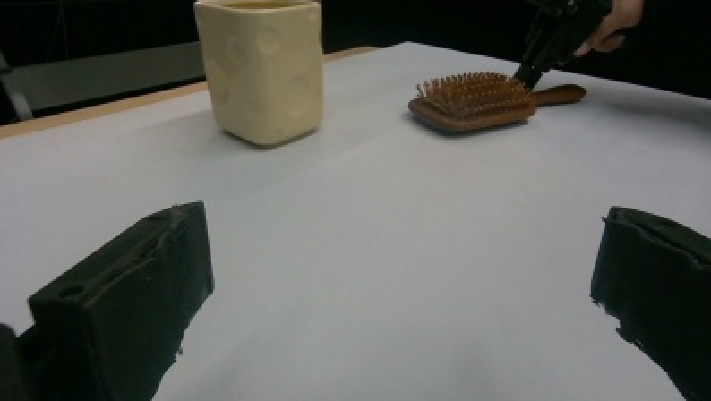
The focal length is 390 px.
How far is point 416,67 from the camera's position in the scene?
593 mm

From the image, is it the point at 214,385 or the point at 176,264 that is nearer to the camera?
the point at 176,264

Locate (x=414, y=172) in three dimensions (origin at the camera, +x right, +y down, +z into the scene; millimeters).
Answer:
(48, -22, 314)

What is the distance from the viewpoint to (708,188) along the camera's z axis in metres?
0.302

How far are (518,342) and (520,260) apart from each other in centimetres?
6.1

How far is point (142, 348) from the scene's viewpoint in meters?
0.069

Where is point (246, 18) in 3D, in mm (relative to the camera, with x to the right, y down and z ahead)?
(-78, -130, 281)

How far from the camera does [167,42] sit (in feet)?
5.469

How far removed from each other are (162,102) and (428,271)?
0.375 m

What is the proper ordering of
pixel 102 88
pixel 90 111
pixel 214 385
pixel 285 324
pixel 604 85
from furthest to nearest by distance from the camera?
1. pixel 102 88
2. pixel 604 85
3. pixel 90 111
4. pixel 285 324
5. pixel 214 385

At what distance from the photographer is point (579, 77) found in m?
0.565

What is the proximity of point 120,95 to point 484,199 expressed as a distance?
175.1cm

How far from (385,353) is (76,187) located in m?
0.255

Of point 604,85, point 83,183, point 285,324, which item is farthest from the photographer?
point 604,85

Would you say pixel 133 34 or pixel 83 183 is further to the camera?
pixel 133 34

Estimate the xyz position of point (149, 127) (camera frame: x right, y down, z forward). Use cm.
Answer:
(-19.8, -7.0, 37.8)

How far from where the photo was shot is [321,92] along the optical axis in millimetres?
355

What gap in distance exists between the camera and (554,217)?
26.5cm

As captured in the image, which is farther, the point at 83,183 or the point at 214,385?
the point at 83,183

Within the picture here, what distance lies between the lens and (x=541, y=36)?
43.2cm

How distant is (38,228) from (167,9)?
66.64 inches

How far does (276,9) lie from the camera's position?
28.9 cm

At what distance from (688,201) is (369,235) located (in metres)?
0.248
